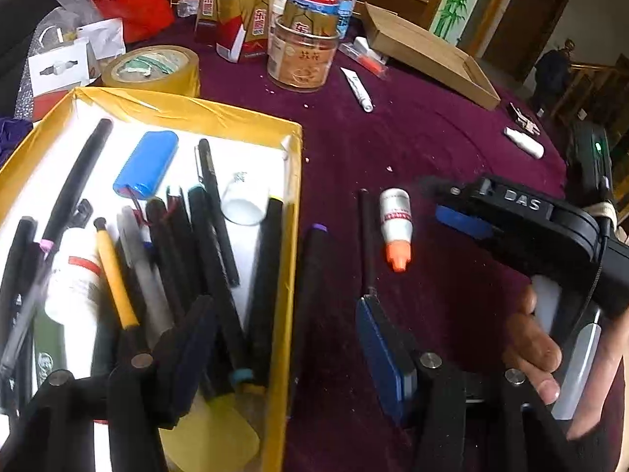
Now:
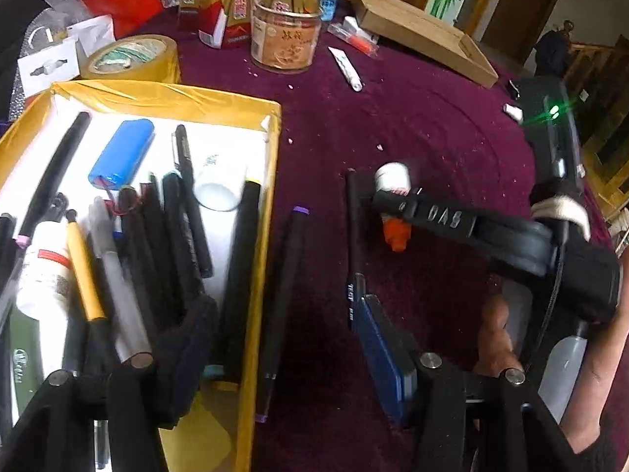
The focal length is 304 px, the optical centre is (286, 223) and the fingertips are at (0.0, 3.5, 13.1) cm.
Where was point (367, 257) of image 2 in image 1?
[378, 273]
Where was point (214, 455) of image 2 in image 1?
[243, 455]
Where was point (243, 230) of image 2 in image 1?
[267, 245]
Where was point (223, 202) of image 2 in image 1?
[248, 217]
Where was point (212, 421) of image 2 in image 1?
[242, 422]
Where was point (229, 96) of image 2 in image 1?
[252, 114]
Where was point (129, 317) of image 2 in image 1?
[163, 325]
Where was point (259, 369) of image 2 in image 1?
[290, 374]
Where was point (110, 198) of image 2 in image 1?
[137, 208]
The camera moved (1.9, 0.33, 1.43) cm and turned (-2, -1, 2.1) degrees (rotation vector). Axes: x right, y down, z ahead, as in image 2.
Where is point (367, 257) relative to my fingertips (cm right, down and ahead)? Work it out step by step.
Match in image 1: (378, 273)
Lens distortion: too large to triangulate
Estimated depth ≈ 21.6 cm
Right of the camera ≈ 5.9 cm
Down from the camera ≈ 2.5 cm
Offset = (right, down, depth) - fingertips = (5.9, 2.5, 21.6) - (0.0, 3.5, 13.1) = (5.9, -1.0, 8.5) cm
Would the fingertips close on that exact spot? no
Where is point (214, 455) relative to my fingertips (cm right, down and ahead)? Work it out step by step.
Match in image 1: (243, 455)
Lens distortion: too large to triangulate
Estimated depth ≈ 11.2 cm
Right of the camera ≈ -3.5 cm
Down from the camera ≈ 11.2 cm
Offset = (right, down, depth) - fingertips = (-3.5, 11.2, 11.2) - (0.0, 3.5, 13.1) = (-3.5, 7.7, -1.9) cm
Would the fingertips close on that exact spot? no
